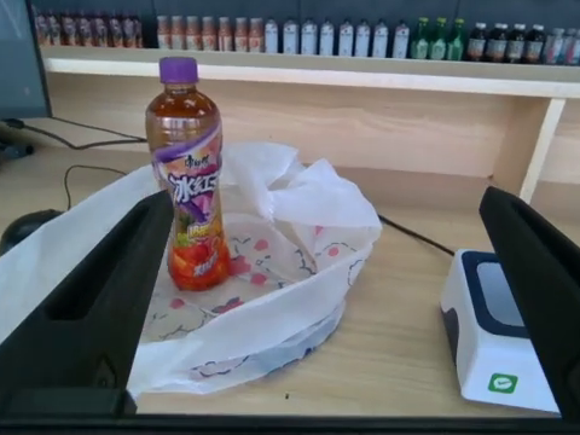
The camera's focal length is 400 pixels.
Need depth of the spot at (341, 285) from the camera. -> 366 mm
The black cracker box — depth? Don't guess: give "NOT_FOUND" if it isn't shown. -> NOT_FOUND
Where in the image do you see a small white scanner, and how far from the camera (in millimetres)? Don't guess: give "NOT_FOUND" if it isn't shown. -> (497, 332), 288 mm
